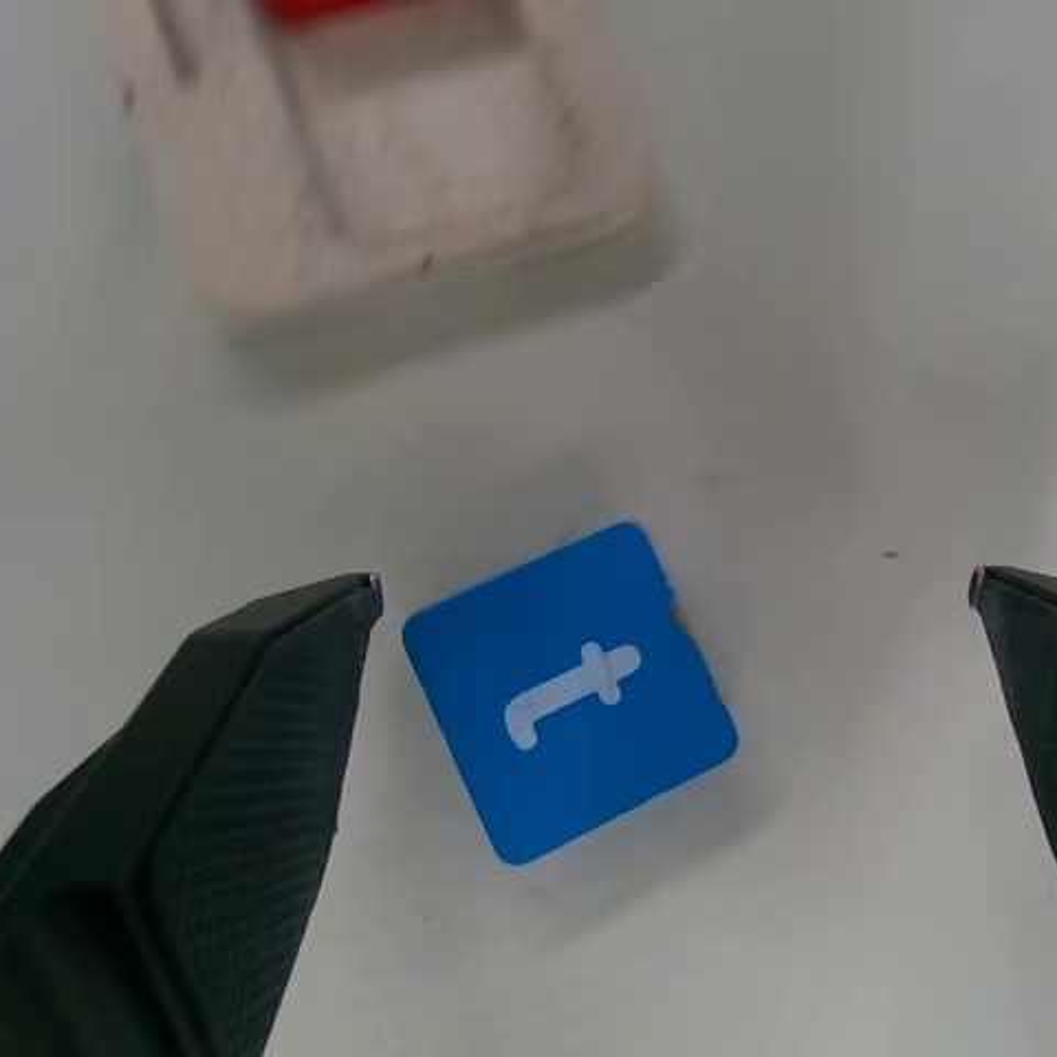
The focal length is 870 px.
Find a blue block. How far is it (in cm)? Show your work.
Pixel: (571, 692)
Endpoints: (514, 571), (625, 810)
Size in the image = sqrt((625 - 514)^2 + (810 - 571)^2) = 264 px
Actual size: about 3.3 cm
Depth = focal length * actual size / size in the image = 870 * 3.3 / 264 = 10.9 cm
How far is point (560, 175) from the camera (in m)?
0.126
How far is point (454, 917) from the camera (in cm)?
10.3
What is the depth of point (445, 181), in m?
0.122
